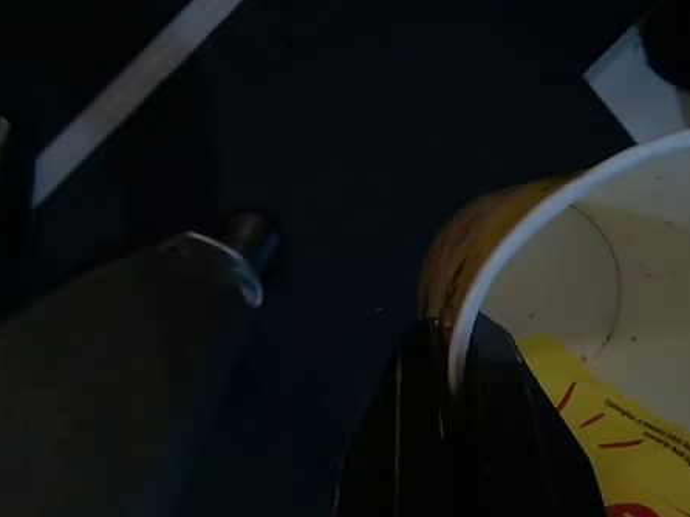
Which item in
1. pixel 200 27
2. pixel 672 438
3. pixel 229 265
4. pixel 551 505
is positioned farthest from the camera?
pixel 200 27

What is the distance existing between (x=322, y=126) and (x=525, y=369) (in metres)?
0.58

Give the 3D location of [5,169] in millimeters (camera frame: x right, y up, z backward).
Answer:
(-328, 87, -629)

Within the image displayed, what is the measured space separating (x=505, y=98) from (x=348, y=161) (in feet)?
0.57

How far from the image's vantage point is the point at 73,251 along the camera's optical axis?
26.14 inches

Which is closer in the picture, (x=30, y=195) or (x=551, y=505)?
(x=551, y=505)

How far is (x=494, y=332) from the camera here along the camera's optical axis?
8.4 centimetres

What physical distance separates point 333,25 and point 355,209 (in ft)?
0.61

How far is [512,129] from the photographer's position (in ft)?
2.07

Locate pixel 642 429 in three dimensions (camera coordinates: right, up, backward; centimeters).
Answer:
(6.4, -3.7, -13.1)

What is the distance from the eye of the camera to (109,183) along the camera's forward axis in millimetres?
651

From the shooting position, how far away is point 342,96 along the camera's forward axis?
628 mm

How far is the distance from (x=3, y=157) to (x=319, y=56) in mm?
322

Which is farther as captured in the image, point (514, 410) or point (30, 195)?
point (30, 195)

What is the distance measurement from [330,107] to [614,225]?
50.4 cm

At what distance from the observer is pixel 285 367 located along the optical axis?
2.242 ft

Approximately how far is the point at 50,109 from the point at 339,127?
0.943 ft

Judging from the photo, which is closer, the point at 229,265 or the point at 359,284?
the point at 229,265

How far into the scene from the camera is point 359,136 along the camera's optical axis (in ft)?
2.08

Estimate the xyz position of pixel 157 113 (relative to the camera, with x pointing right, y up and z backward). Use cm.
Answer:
(-18.8, 14.6, -63.8)

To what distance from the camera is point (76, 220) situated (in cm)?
65.8

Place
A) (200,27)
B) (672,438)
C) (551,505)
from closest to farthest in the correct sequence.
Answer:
(551,505) < (672,438) < (200,27)

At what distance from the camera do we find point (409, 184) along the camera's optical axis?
2.110 ft
